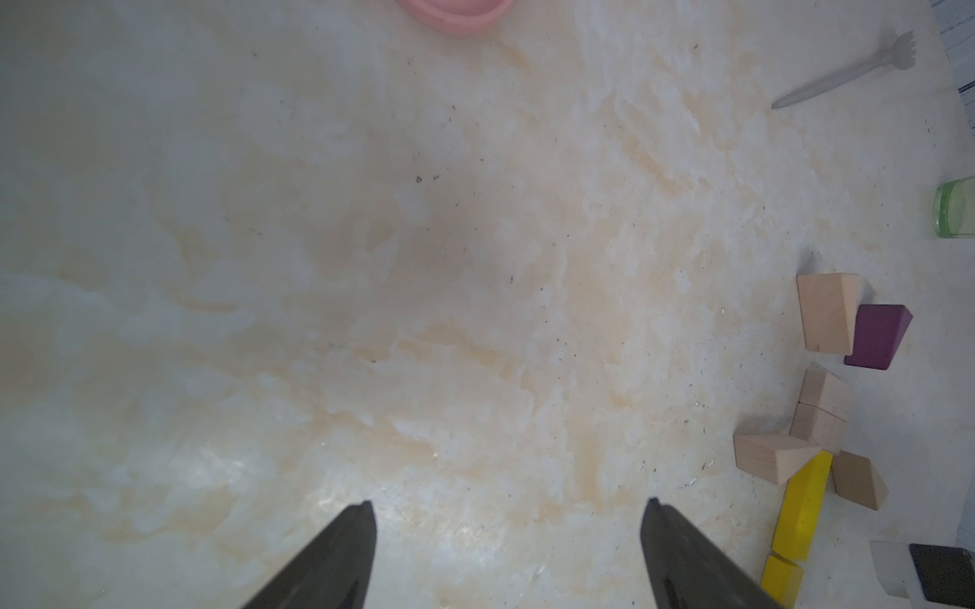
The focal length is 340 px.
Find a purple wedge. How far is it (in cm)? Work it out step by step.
Location: (876, 337)
Endpoints: (870, 368), (887, 304)
Size in the image = sqrt((887 - 870)^2 + (368 - 304)^2) = 66 px
Actual size ≈ 5.7 cm
Depth = focal length * actual size / size in the image = 340 * 5.7 / 66 = 29.4 cm
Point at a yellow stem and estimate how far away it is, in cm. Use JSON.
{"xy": [802, 506], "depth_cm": 27.5}
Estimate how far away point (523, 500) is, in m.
0.18
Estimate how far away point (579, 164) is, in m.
0.18
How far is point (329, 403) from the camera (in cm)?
13.6
